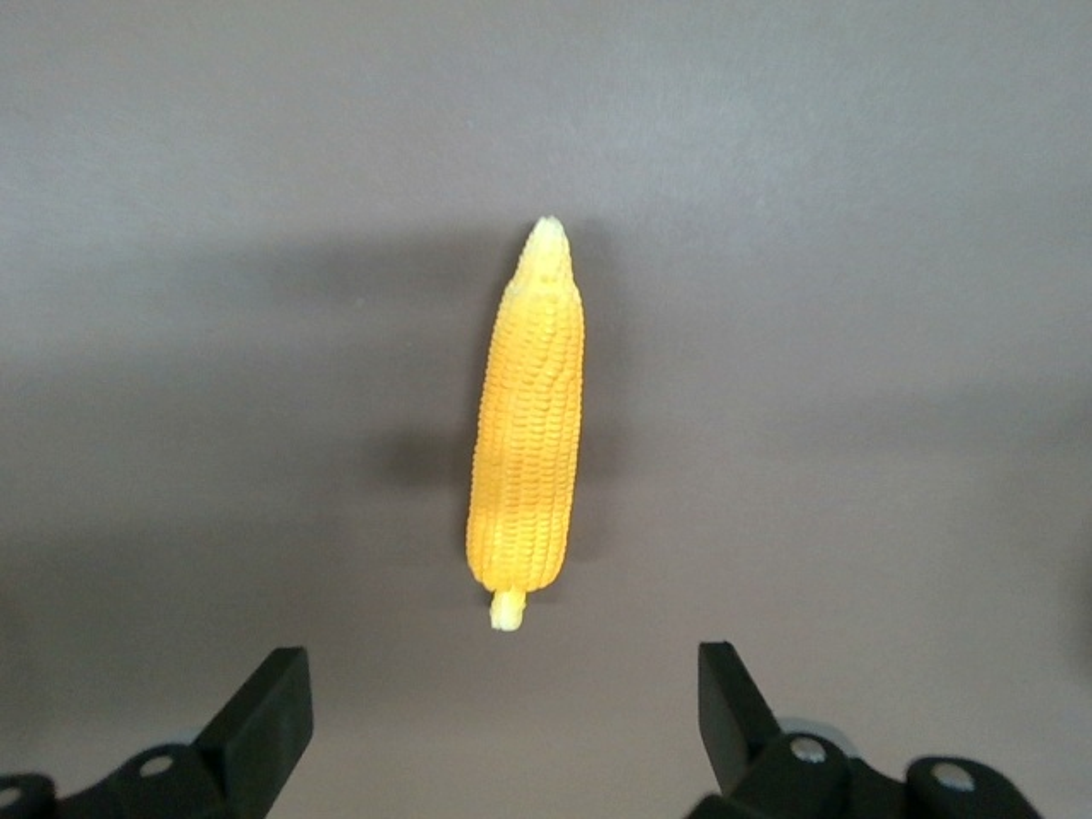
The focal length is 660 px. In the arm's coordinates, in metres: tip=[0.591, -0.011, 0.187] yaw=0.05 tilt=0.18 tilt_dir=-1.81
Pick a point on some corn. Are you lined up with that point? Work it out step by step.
Corn: at (529, 417)
Spot straight below the gripper: (539, 453)
Offset right in the image ≈ -0.004 m
Offset up in the image ≈ 0.017 m
Image right, in the arm's axes = (cos(yaw), sin(yaw)) = (cos(0.05), sin(0.05)) = (0.999, 0.050)
Image up, in the arm's axes = (-sin(yaw), cos(yaw)) = (-0.050, 0.999)
Move = offset right * image right + offset up * image up = -0.004 * (0.999, 0.050) + 0.017 * (-0.050, 0.999) = (-0.005, 0.017) m
Goal = tip + move = (0.591, -0.011) + (-0.005, 0.017) = (0.586, 0.006) m
Length of the move = sqrt((-0.005)^2 + 0.017^2) = 0.018 m
Lined up (within 0.02 m)? 0.018 < 0.02, so yes
